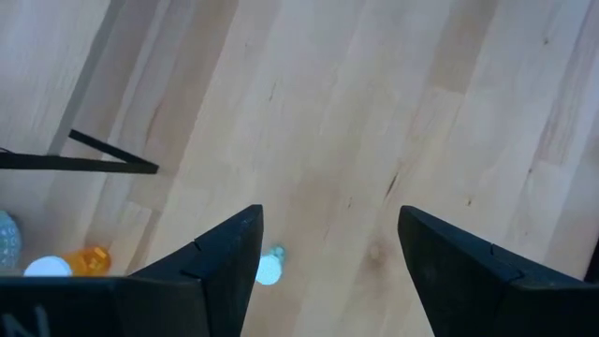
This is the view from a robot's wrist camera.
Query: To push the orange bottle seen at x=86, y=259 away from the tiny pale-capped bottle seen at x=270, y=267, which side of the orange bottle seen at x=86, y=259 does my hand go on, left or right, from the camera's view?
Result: Right
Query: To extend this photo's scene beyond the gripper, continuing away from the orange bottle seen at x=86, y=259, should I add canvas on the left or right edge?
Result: Right
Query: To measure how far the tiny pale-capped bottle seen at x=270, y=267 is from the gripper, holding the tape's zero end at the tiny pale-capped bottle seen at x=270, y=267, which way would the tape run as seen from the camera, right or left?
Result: Right
